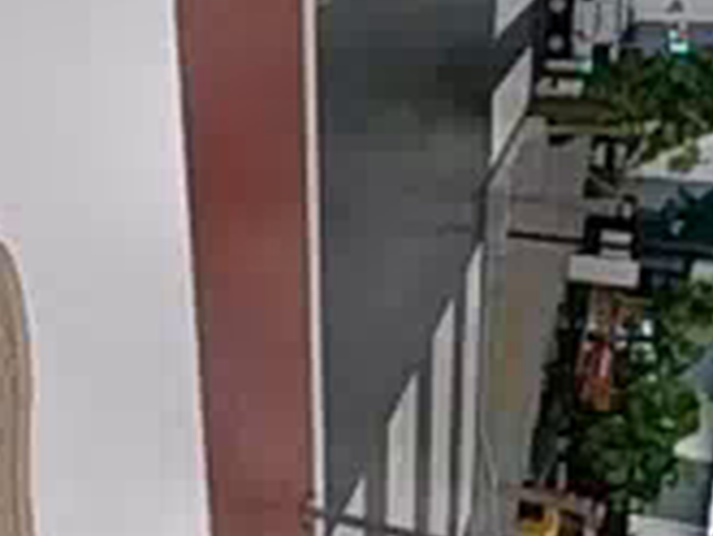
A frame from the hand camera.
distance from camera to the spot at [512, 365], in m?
8.513 m
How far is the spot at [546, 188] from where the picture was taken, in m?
9.220 m
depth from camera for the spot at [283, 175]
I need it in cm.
301.8 cm
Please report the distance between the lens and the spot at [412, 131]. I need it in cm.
454.9 cm
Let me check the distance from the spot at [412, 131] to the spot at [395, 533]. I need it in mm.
1968 mm
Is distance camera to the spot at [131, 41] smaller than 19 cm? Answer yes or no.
No
